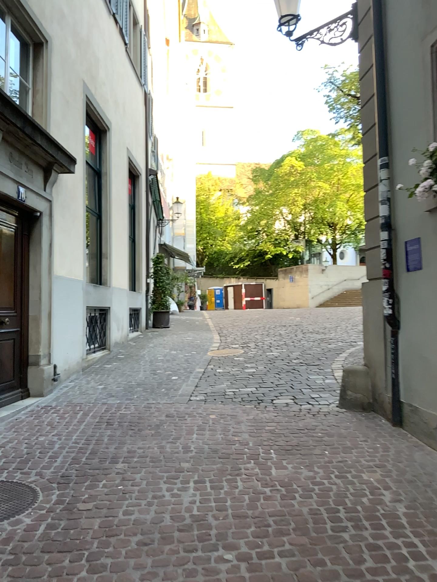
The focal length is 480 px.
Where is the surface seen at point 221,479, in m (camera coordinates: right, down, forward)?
(0.02, 1.39, 3.45)

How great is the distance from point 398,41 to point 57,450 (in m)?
4.65

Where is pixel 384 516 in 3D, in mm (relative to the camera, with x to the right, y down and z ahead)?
(991, 1375, 2871)

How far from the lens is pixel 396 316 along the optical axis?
4676 mm

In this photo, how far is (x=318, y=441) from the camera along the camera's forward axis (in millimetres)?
4211

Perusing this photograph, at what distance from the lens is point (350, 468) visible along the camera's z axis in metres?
3.60

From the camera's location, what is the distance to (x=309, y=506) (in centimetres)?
301

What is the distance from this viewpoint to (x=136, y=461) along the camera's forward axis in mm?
3836

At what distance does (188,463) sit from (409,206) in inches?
115

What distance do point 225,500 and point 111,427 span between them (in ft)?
6.19

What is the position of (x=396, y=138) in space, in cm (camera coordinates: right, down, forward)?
(165, -135, 448)

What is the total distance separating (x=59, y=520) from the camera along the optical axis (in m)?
2.94

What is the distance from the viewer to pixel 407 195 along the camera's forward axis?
4402 mm

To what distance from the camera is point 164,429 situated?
4.61 metres

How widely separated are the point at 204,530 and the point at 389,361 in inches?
107

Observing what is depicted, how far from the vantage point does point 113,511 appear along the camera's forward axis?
3029 mm
